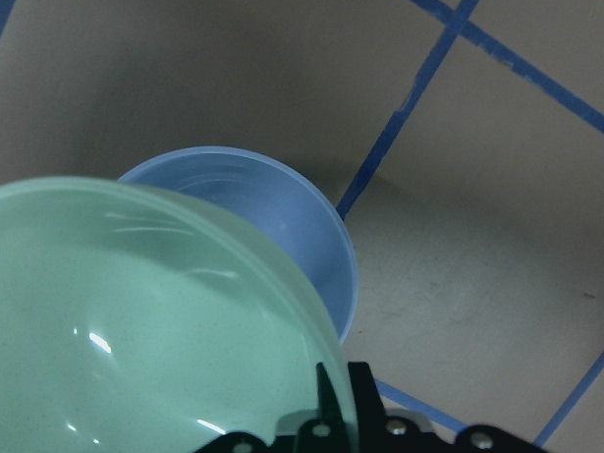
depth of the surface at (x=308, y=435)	111 mm
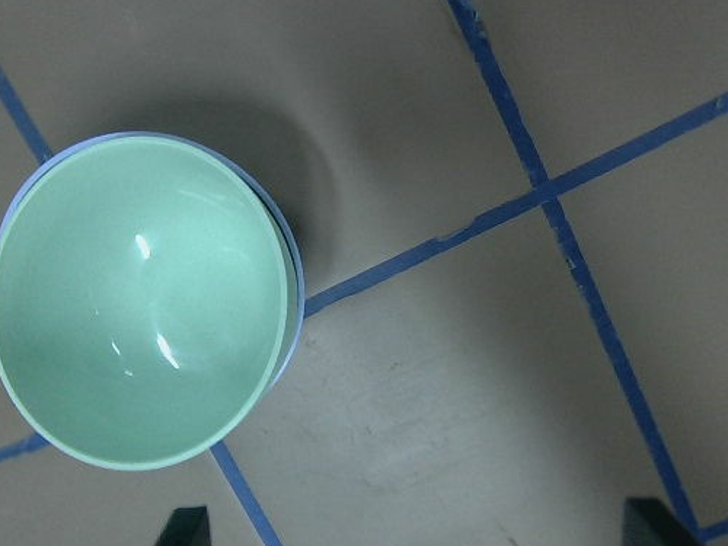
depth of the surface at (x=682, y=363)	397 mm
